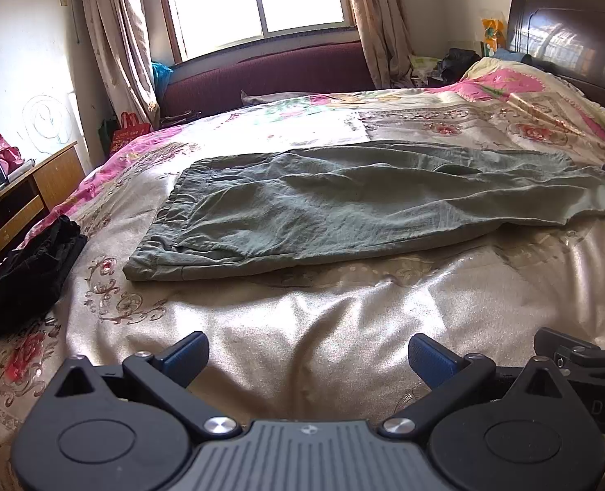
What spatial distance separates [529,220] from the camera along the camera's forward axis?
0.272 metres

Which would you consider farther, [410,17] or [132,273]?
[410,17]

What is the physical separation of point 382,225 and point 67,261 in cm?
45.4

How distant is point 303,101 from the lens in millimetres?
1109

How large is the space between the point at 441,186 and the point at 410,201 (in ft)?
0.187

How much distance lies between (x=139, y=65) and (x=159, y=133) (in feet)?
3.786

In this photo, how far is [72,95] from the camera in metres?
1.606

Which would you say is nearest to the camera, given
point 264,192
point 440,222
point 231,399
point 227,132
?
point 231,399

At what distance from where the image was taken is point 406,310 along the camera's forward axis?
20.7cm

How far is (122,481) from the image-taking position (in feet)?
0.115

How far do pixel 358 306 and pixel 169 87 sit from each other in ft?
7.877

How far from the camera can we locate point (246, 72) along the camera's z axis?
1.920m

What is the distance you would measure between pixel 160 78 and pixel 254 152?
1.971 metres

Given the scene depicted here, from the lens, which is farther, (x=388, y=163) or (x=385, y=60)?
(x=385, y=60)

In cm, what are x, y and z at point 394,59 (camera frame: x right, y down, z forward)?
(65.2, -135.4, 183.5)

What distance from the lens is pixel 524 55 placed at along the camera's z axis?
849mm

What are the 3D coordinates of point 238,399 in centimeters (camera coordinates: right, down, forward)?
(-4.1, 9.8, 17.5)

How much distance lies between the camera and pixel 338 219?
1.074 feet

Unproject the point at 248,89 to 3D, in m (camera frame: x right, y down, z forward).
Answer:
(-0.388, -1.119, 1.956)

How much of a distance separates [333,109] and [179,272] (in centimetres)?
77.4

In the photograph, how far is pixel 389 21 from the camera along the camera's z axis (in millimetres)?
1681

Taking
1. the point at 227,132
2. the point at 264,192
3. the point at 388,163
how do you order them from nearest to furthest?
the point at 264,192 → the point at 388,163 → the point at 227,132

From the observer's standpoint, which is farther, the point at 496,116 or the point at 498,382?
the point at 496,116
